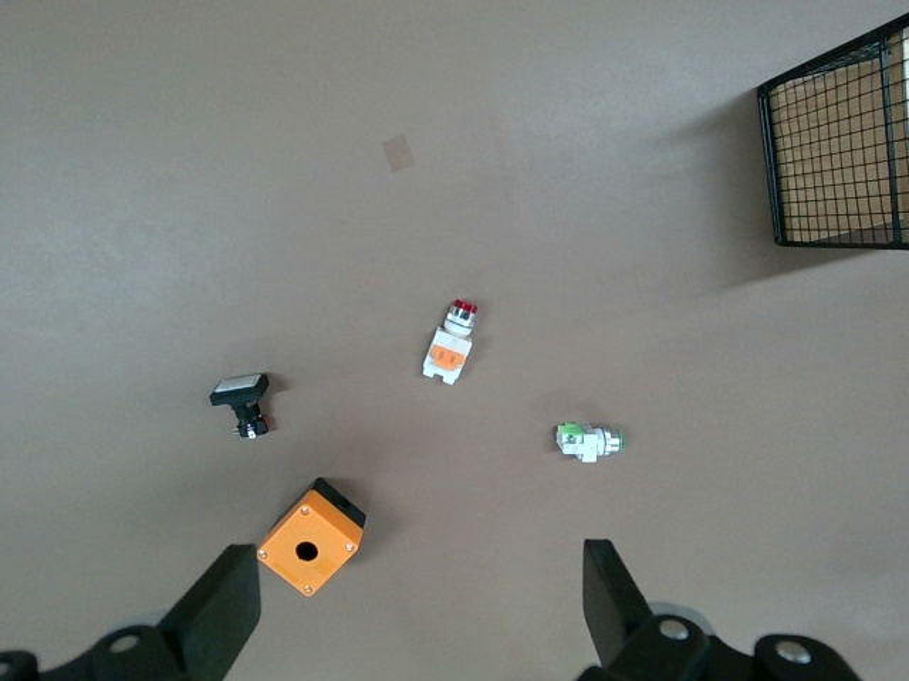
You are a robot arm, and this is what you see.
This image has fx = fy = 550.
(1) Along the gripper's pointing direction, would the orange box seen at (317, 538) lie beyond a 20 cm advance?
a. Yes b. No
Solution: a.
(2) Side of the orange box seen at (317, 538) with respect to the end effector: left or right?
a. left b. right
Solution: a.
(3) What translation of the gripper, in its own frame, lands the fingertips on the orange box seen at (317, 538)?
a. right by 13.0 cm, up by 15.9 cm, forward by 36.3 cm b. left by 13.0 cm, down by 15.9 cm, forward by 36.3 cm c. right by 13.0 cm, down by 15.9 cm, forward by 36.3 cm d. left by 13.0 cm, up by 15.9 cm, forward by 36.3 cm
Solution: b.
